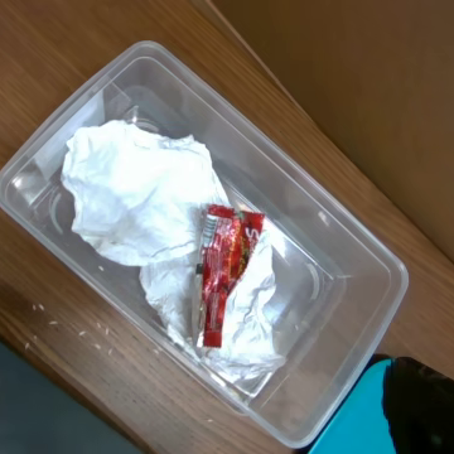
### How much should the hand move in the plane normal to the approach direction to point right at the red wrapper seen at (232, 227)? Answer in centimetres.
It's 4.0 cm right and 10.3 cm down in the gripper's frame.

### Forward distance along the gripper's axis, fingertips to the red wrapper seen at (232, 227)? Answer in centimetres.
28.8 cm.

